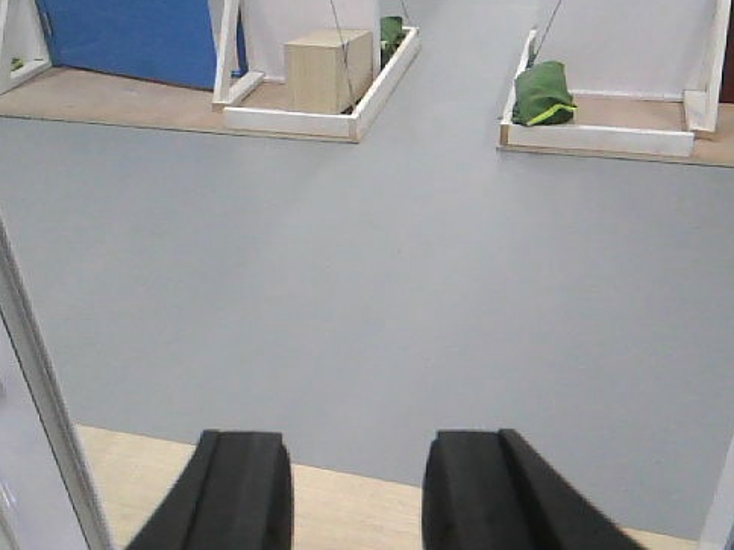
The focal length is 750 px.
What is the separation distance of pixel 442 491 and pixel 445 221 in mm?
2080

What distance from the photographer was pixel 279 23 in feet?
9.758

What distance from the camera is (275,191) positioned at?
2351 mm

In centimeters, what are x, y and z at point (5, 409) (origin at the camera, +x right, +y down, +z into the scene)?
(-28.1, 10.5, 58.5)

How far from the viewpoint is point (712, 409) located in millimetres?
1532

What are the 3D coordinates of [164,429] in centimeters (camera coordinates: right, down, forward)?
(-40.3, 31.0, 149.5)

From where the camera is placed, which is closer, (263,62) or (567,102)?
(567,102)

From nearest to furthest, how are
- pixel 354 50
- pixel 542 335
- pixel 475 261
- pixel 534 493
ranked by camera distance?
pixel 534 493
pixel 542 335
pixel 475 261
pixel 354 50

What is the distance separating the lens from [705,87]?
8.709 feet

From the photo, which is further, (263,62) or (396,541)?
(263,62)

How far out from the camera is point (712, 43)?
261.1cm

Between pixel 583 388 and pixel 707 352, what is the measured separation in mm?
323

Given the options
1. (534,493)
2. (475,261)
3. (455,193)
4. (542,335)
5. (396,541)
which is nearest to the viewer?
(534,493)

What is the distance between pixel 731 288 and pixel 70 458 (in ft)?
5.589

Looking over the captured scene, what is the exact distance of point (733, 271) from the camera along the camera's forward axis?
6.357 feet

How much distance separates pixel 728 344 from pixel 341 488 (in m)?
0.955

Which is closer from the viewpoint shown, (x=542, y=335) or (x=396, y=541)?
(x=396, y=541)

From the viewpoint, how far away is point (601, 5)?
2714 mm

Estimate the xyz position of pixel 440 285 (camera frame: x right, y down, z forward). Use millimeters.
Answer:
(188, 27, 1899)

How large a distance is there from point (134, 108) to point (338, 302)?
5.098 feet

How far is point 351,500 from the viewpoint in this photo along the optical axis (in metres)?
1.324

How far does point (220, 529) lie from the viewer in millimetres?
92

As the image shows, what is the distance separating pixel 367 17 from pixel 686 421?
6.440 feet
